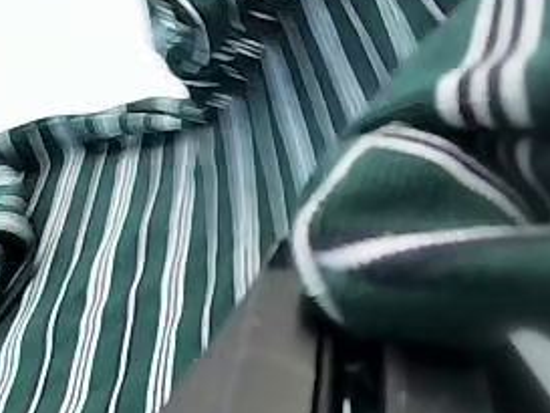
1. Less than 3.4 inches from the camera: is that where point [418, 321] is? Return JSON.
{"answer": true}
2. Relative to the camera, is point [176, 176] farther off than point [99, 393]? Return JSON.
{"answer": true}
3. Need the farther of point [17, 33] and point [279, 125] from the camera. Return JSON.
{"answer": "point [17, 33]"}
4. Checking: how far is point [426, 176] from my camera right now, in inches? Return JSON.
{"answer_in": 2.6}
